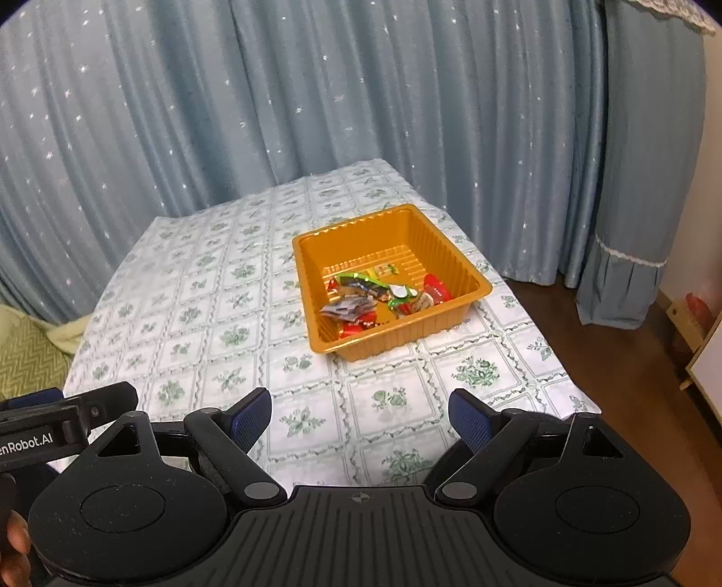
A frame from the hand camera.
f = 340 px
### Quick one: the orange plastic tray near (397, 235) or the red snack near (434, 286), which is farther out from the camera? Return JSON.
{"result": "orange plastic tray"}

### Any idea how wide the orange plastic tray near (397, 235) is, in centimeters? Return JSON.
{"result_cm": 21.3}

